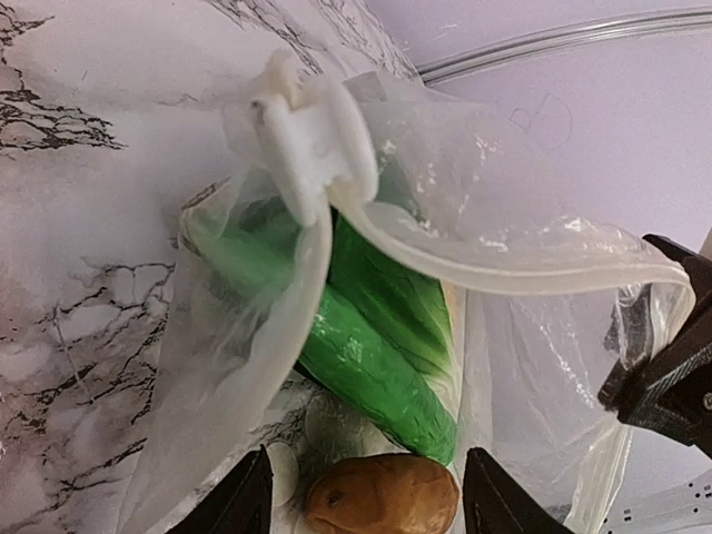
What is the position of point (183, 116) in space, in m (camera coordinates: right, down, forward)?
(-0.075, -0.066, 0.134)

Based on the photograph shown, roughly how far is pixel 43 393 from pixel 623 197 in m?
0.708

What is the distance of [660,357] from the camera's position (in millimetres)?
79

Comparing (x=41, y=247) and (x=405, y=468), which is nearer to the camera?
(x=41, y=247)

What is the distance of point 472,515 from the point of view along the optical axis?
0.266 ft

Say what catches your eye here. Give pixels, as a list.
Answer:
- white slider (312, 139)

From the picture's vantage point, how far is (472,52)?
59.2 centimetres

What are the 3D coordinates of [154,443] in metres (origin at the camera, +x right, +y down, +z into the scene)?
(-0.067, 0.054, 0.100)

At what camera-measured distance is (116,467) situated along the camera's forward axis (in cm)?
8.5

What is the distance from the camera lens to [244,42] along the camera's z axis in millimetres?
177

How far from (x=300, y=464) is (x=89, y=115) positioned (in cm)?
17.0

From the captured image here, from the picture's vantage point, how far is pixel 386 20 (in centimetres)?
48.6

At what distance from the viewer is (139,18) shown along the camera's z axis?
0.370 feet

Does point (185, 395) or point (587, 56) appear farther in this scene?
point (587, 56)

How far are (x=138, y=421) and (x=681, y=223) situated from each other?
72.4 centimetres

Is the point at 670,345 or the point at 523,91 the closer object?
the point at 670,345

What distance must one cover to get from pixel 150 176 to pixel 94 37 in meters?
0.061

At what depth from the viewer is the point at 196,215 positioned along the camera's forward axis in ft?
0.414
